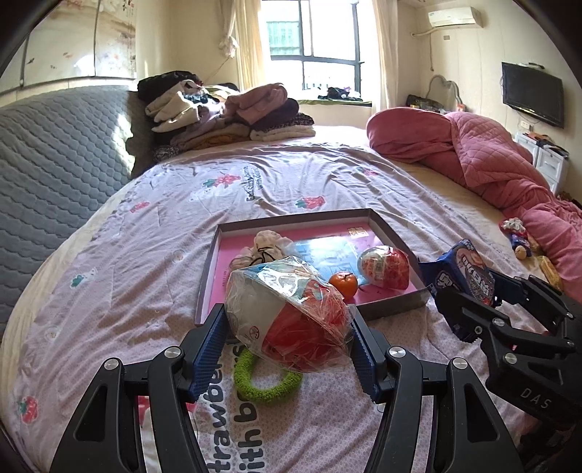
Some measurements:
Input: Estimate how far from the lens the shallow pink-lined box located at (350, 241) is.
Output: Its depth is about 0.384 m.
Input: Depth to the cloth scrunchie located at (264, 246), please.
Output: I'd estimate 0.310 m.
Input: How far does the cellophane-wrapped egg-shaped toy located at (287, 317) lie from the point of view of this shot?
Output: The camera is 0.085 m from the cellophane-wrapped egg-shaped toy located at (287, 317).
